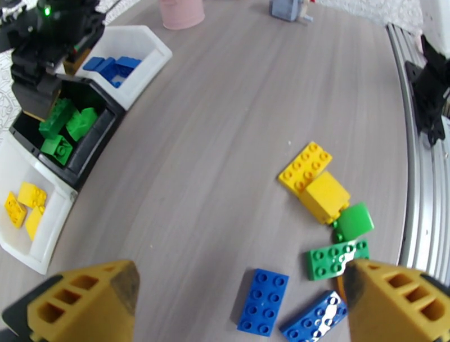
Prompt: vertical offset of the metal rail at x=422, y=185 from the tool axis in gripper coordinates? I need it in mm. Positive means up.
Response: -55

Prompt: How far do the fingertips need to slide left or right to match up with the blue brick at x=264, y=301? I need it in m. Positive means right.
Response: +0.023

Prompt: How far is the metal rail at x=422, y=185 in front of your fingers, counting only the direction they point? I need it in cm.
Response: 14.2

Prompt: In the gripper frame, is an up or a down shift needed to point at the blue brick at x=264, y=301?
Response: down

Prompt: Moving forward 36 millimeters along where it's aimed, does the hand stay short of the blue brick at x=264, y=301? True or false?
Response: true

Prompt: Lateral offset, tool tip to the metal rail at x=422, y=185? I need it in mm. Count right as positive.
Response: +258

